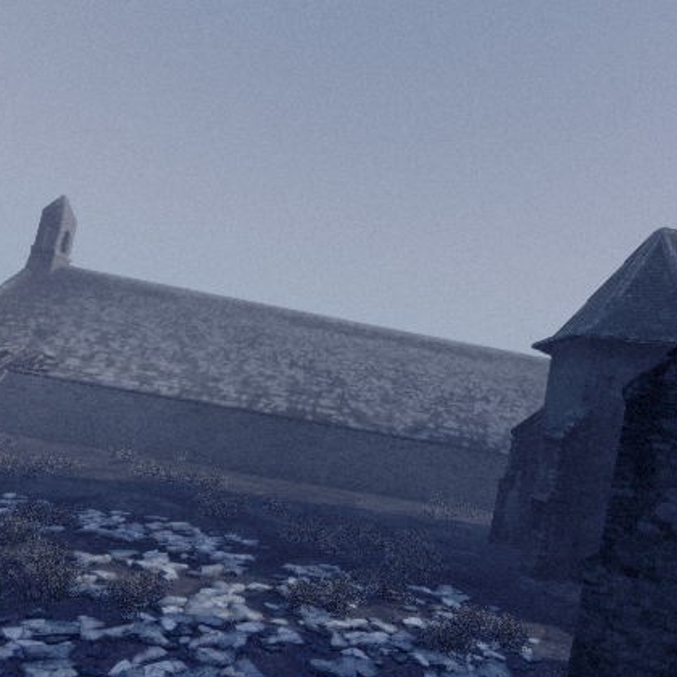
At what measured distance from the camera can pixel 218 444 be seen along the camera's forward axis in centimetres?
2533

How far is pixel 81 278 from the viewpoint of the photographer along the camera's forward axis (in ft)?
105

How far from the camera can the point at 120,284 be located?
3228 centimetres

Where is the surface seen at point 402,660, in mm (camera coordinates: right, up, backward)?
(1049, -5207, -8019)

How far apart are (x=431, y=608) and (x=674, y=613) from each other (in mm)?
4998

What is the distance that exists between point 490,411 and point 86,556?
21.5 metres

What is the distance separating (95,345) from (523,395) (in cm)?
2320

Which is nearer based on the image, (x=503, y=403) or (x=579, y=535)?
(x=579, y=535)

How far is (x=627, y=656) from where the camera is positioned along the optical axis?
690 centimetres

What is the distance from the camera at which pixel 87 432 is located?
2538 cm

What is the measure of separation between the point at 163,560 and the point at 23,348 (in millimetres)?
19064

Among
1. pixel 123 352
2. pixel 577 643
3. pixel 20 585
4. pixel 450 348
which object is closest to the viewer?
pixel 577 643

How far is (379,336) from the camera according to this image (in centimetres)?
3218

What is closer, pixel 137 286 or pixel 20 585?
pixel 20 585

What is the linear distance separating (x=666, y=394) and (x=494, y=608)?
6520 millimetres

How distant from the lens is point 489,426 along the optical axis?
26560 millimetres

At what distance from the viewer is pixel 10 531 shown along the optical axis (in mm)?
11098

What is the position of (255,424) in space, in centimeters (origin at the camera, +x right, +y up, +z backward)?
(-390, -428, -2546)

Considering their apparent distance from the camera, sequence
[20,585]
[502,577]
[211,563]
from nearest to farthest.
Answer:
[20,585] → [211,563] → [502,577]

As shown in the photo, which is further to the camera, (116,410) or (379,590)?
(116,410)

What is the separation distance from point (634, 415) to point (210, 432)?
830 inches

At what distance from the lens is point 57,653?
23.1 ft

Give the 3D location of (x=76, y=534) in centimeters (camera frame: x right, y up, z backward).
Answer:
(-584, -448, -1216)
